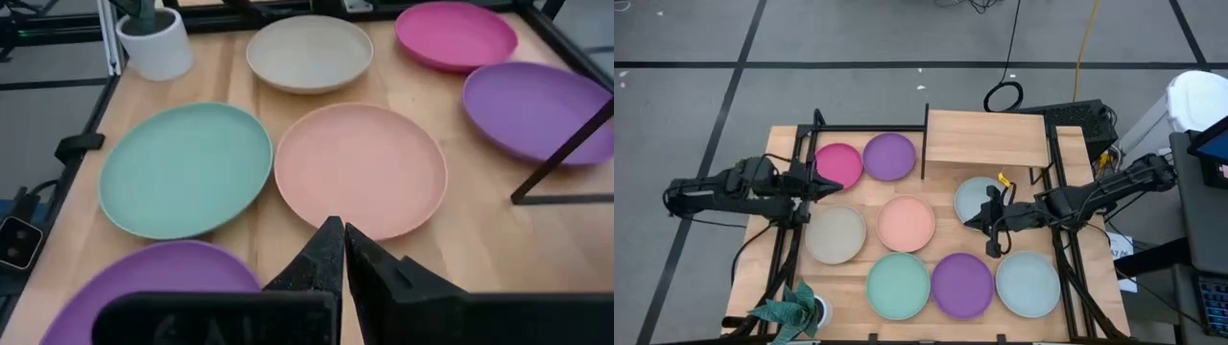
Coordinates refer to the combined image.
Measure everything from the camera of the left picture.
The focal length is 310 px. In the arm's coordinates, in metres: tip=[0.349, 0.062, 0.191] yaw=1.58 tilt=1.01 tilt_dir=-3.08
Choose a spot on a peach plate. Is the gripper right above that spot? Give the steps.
Peach plate: at (361, 168)
Going straight down, the gripper lands at: (339, 337)
Offset right in the image ≈ 0.036 m
Offset up in the image ≈ 0.185 m
Image right, in the arm's axes = (cos(yaw), sin(yaw)) = (cos(1.58), sin(1.58)) = (-0.009, 1.000)
Image up, in the arm's axes = (-sin(yaw), cos(yaw)) = (-1.000, -0.009)
Move = offset right × image right + offset up × image up = 0.036 × (-0.009, 1.000) + 0.185 × (-1.000, -0.009) = (-0.185, 0.034) m
New position = tip + move = (0.349, 0.062) + (-0.185, 0.034) = (0.164, 0.096) m
Distance to move = √((-0.185)² + 0.034²) = 0.188 m
Lined up (within 0.02 m)? 0.188 ≥ 0.02, so no
